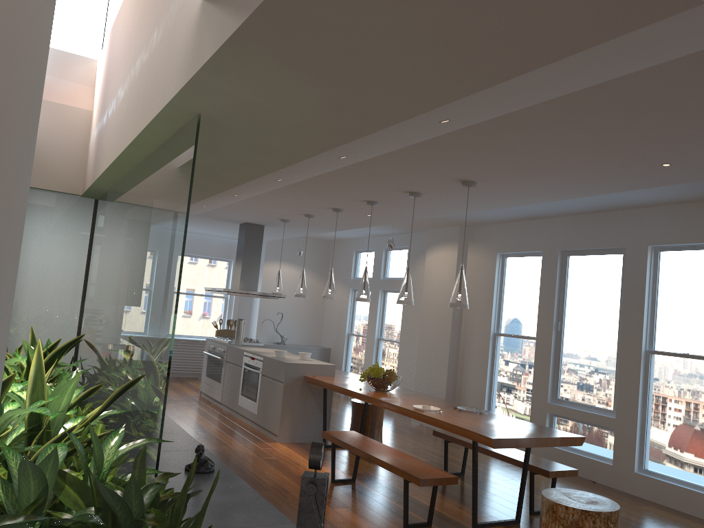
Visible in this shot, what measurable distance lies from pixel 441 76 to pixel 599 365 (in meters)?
4.97

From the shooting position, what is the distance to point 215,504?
3152mm

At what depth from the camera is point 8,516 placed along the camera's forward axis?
68.6 inches

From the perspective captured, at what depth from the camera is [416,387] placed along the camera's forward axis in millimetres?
8508

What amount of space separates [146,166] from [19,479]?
2.28m

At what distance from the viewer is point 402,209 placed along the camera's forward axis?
6273 millimetres

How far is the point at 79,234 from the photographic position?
5.84 meters

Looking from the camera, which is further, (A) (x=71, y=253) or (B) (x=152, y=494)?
(A) (x=71, y=253)

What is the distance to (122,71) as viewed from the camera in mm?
4225

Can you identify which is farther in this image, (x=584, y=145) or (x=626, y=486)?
(x=626, y=486)

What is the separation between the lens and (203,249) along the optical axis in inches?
430

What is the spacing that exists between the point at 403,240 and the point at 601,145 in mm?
5976

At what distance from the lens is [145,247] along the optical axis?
3.50 metres

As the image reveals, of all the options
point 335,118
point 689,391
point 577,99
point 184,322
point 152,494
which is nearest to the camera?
point 152,494

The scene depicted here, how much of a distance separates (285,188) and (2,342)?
4.08 metres

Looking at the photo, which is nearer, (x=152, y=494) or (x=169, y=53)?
(x=152, y=494)

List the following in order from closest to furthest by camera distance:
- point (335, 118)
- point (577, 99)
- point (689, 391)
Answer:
point (335, 118) < point (577, 99) < point (689, 391)

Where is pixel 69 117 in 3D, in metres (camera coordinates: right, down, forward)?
(-2.66, -1.38, 5.73)

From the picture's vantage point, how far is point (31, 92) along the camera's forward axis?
1835 mm

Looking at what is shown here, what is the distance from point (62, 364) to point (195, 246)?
6.79 metres

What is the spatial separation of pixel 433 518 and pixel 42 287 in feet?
13.2

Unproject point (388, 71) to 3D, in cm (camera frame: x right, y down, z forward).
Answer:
(13, -67, 212)

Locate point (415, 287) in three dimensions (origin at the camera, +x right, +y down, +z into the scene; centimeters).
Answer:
(94, 35, 904)
